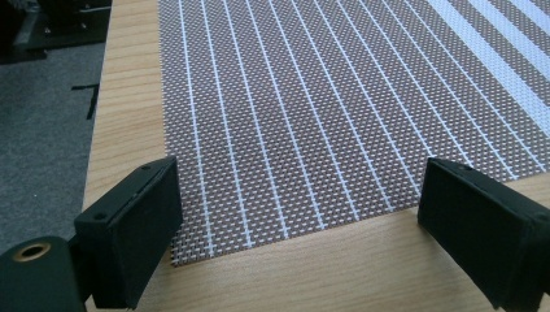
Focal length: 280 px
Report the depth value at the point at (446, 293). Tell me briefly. From where the picture was taken, the point at (446, 293) is about 3.4 inches away.
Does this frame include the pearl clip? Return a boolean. false
